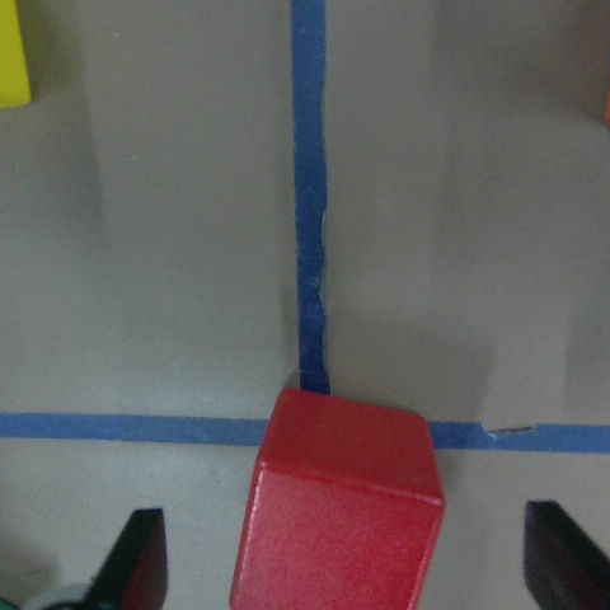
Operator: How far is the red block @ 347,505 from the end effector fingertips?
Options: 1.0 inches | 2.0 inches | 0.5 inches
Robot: 0.5 inches
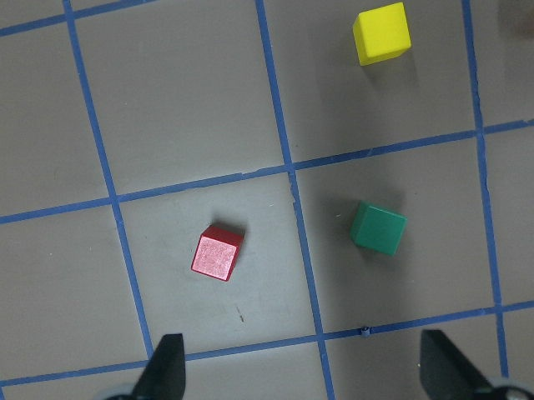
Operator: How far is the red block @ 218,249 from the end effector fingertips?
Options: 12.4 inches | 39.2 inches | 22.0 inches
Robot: 12.4 inches
